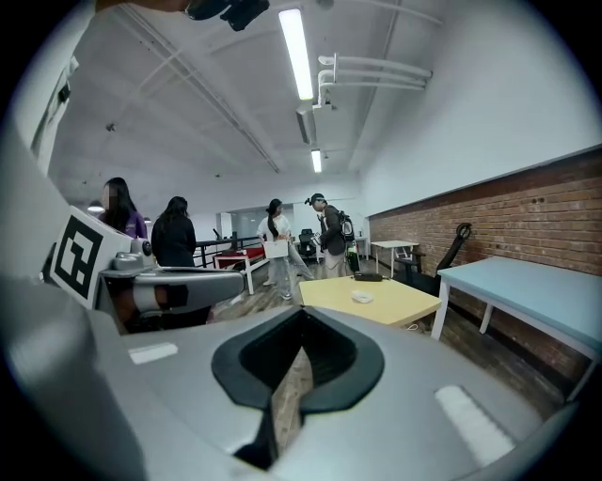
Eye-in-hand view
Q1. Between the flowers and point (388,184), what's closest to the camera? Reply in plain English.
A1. I don't see the flowers anywhere in the frame.

Q2. Does the camera see the yellow table from a shorter distance than point (234,180)?
A2. yes

